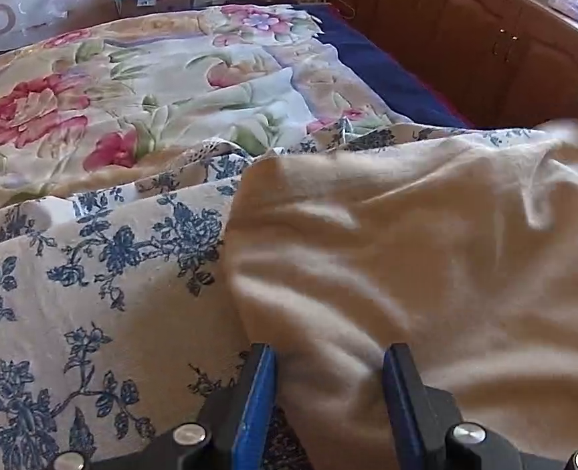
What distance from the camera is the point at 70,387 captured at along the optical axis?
0.430ft

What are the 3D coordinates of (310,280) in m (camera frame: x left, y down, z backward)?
(-0.007, 0.015, -0.139)

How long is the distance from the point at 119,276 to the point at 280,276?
0.074m

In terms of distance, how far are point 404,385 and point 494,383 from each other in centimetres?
4.9

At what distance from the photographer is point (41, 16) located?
1304mm

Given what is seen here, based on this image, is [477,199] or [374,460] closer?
[374,460]

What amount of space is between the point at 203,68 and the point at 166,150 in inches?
12.89

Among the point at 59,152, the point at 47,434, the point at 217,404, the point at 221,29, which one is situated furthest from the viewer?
the point at 221,29

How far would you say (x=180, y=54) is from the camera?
2.896ft

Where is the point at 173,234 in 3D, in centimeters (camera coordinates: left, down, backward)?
(5.2, 0.0, -18.1)

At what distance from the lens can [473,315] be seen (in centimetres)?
13.3

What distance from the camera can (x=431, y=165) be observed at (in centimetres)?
17.7

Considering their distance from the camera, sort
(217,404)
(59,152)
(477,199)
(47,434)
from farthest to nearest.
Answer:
(59,152) > (477,199) > (47,434) > (217,404)

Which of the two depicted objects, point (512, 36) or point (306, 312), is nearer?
point (306, 312)

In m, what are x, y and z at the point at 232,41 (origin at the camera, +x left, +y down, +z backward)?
(0.150, -0.483, -0.946)

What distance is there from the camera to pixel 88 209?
482 millimetres

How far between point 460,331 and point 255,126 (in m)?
0.603

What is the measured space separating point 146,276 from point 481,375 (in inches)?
5.29

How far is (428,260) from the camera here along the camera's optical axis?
0.474 feet

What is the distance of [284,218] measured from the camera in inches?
6.04

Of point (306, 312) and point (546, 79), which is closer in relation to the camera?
point (306, 312)

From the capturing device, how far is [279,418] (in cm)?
13.3

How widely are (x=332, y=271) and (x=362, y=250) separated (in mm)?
15
